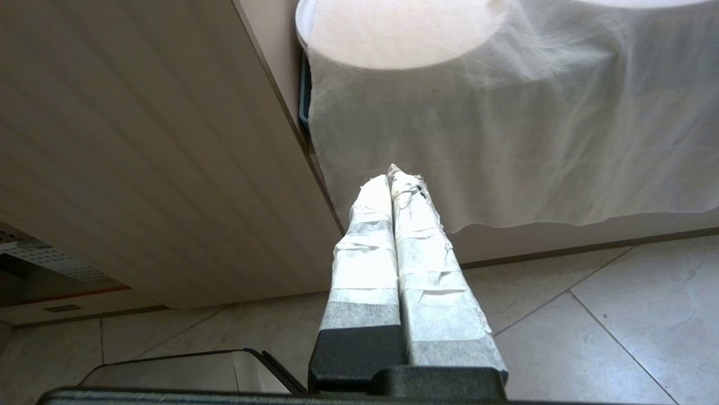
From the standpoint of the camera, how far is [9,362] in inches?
30.94

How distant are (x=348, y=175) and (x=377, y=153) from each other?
0.049m

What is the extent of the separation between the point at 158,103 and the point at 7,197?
0.264 metres

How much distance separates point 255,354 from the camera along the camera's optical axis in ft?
1.565

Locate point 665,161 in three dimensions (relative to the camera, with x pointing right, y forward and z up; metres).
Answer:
(0.385, 0.450, 0.058)

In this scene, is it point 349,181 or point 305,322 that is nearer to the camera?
point 349,181

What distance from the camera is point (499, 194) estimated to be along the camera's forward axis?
0.477 meters

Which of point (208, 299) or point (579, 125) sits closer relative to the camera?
point (579, 125)

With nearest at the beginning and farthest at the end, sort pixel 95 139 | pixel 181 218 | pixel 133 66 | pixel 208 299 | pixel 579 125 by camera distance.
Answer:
pixel 133 66, pixel 95 139, pixel 579 125, pixel 181 218, pixel 208 299

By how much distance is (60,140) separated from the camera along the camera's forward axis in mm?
350

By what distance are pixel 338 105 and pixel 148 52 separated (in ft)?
0.561

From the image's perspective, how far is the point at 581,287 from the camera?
2.160 feet

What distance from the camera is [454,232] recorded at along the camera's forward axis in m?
0.543

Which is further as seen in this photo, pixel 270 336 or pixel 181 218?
pixel 270 336

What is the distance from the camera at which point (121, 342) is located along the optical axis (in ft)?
2.547

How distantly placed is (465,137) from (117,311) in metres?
0.844

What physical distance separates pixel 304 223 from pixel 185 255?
0.210 metres

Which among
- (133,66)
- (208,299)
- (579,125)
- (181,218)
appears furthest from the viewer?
(208,299)

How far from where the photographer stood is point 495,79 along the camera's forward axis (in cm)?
35.4

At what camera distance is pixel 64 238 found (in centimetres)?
49.6

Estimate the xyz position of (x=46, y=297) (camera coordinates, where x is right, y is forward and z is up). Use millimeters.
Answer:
(-674, 758, -193)

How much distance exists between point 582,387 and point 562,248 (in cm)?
23.0

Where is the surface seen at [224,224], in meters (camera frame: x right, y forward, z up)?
(-0.188, 0.492, -0.024)
